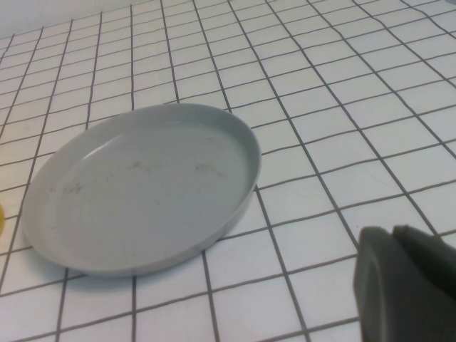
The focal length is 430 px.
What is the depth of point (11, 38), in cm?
67.8
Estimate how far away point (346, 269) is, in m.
0.268
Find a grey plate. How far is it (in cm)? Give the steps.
Position in the image: (142, 189)
Edge pixels: (23, 227), (260, 155)
Apparent size = sqrt((260 - 23)**2 + (227 - 155)**2) = 248 px
Actual size ~ 18.8 cm
Depth = focal length * actual size / apparent size = 430 * 18.8 / 248 = 32.6 cm
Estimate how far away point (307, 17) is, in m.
0.544
